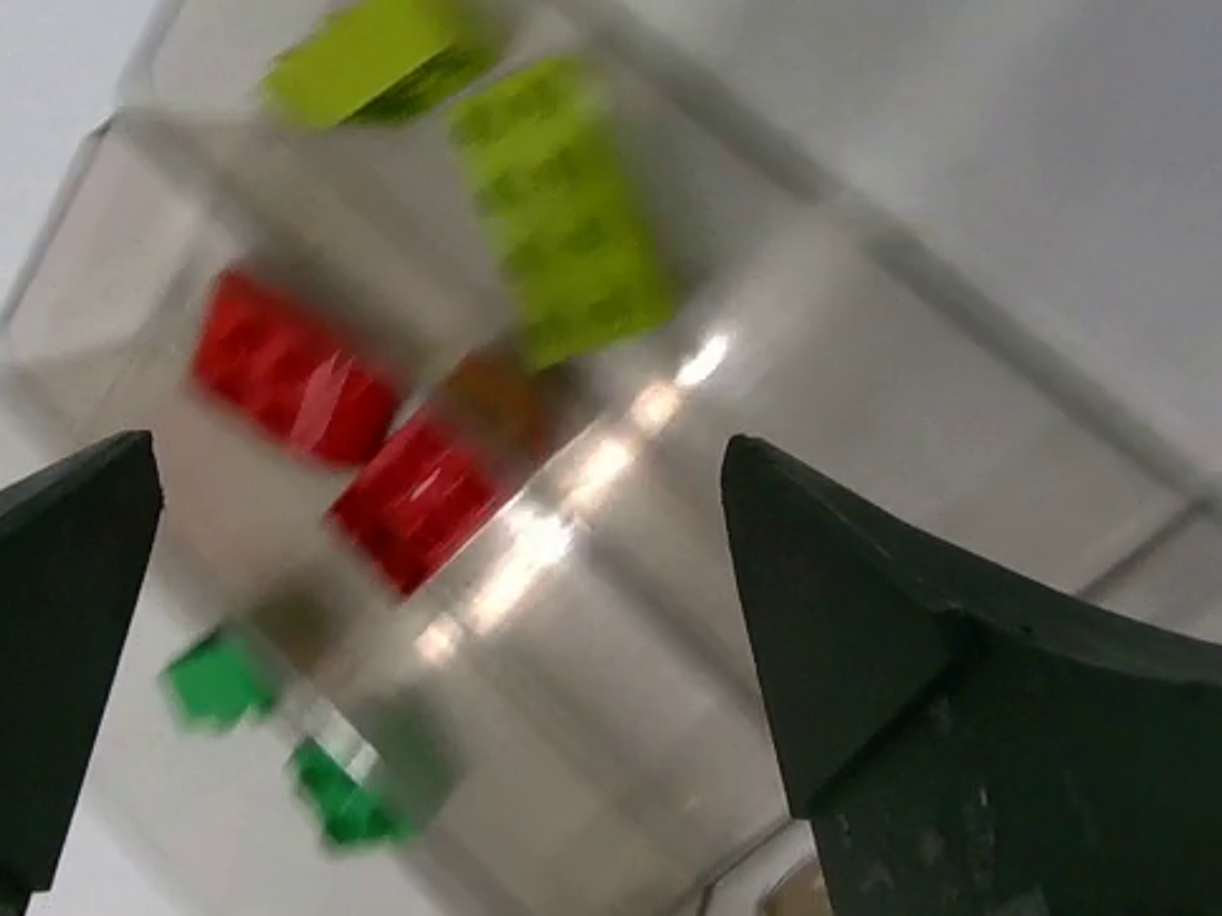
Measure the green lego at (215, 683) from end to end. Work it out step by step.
Actual size ≈ 2.3 cm
Endpoints: (190, 652), (241, 717)
Apparent size = √((241 - 190)² + (717 - 652)²) = 83 px
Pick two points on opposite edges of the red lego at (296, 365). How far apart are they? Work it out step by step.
Actual size ≈ 3.2 cm
Endpoints: (256, 424), (326, 324)
Apparent size = √((326 - 256)² + (424 - 324)²) = 122 px
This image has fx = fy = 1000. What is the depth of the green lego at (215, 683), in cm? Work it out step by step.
Distance = focal length · actual size / apparent size = 1000 · 2.3 / 83 = 27.7 cm
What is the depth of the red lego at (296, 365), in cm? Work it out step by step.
Distance = focal length · actual size / apparent size = 1000 · 3.2 / 122 = 26.2 cm
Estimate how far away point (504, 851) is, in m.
0.283
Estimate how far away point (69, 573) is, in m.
0.118
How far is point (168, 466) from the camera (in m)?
0.310
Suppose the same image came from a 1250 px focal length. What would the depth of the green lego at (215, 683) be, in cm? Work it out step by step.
Distance = focal length · actual size / apparent size = 1250 · 2.3 / 83 = 34.6 cm
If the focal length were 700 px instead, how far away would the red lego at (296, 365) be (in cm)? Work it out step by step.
Distance = focal length · actual size / apparent size = 700 · 3.2 / 122 = 18.4 cm
